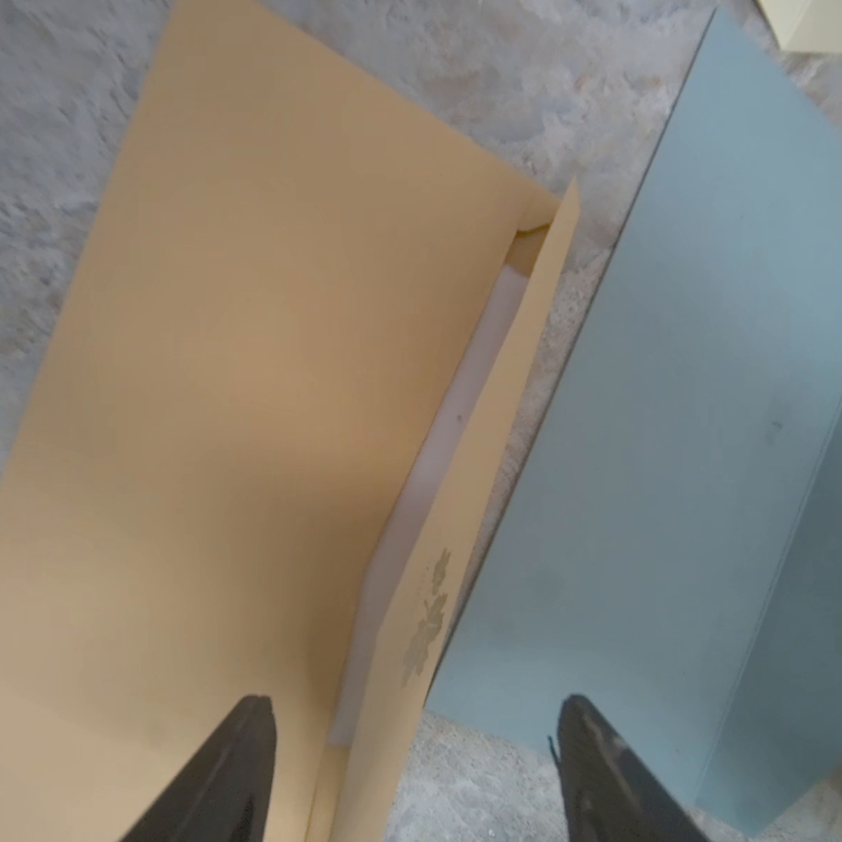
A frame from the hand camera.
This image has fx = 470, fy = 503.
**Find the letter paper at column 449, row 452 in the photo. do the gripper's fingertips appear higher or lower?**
Lower

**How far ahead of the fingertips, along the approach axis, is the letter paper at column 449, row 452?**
55 mm

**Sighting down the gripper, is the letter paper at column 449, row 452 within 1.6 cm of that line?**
No

